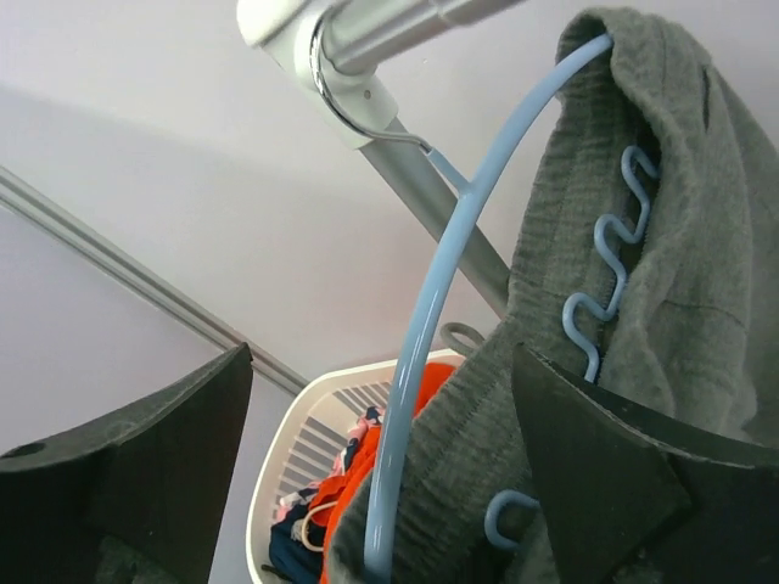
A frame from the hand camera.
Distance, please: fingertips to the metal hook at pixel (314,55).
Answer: About 100 mm.
